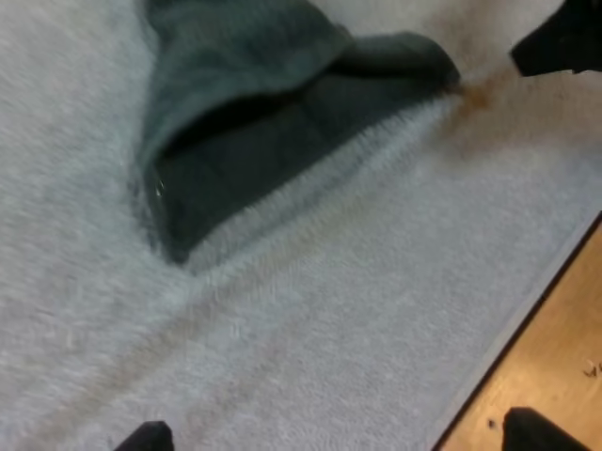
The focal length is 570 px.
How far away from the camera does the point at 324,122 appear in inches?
15.65

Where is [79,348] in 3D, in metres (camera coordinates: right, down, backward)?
(-0.129, 0.062, -0.317)

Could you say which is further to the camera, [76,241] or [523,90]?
[523,90]

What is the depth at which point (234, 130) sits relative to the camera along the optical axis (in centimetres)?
37.1

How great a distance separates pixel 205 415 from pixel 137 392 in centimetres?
3.9

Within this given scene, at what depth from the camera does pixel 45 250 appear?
330 mm

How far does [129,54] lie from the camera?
38.7 cm

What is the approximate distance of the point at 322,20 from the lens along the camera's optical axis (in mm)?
395

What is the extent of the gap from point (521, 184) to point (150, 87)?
276 millimetres

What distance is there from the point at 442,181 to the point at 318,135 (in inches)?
3.80

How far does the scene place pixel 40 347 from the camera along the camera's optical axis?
0.311 meters

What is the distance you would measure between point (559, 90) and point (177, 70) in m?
0.318

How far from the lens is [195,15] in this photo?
1.172 feet

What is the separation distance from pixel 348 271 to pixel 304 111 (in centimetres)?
11.4

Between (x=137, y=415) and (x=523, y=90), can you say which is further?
(x=523, y=90)

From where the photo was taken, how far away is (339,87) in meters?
0.404

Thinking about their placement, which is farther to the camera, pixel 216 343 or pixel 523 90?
pixel 523 90

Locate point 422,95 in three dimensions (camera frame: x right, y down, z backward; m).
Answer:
(0.081, -0.106, -0.432)

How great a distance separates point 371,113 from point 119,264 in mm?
202

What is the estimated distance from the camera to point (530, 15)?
0.494m

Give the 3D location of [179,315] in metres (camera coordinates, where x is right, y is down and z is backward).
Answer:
(-0.079, 0.046, -0.334)
